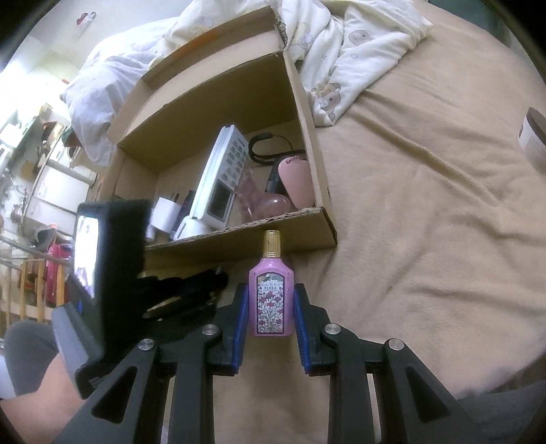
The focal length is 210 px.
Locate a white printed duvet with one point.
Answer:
(341, 44)

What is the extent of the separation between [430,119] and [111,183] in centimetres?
42.0

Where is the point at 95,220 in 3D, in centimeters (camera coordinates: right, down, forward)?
(-9.5, -0.9, 8.3)

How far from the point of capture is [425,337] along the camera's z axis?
125 millimetres

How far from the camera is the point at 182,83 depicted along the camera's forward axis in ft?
0.695

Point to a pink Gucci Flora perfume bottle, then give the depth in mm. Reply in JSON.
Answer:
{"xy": [271, 297], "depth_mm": 109}

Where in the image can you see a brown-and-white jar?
[534, 137]

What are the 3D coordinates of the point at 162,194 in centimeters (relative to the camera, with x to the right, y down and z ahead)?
(-17.7, -6.9, 30.2)

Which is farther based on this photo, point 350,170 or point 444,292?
point 350,170

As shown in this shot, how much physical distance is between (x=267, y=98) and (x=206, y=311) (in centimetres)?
22.9

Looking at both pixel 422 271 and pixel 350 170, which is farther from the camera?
pixel 350 170

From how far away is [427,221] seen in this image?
150 mm

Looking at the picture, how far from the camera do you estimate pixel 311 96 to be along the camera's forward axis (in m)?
0.217

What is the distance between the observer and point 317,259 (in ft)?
0.600

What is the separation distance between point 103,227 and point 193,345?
0.222 feet

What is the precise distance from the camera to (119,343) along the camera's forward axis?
7.7cm

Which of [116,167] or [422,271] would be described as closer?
[422,271]

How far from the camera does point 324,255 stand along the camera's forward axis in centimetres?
18.2

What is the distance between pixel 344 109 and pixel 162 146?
259 mm

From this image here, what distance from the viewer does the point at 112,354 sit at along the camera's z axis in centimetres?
7.2

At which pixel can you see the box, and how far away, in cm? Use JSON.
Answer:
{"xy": [307, 232], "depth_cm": 13.3}
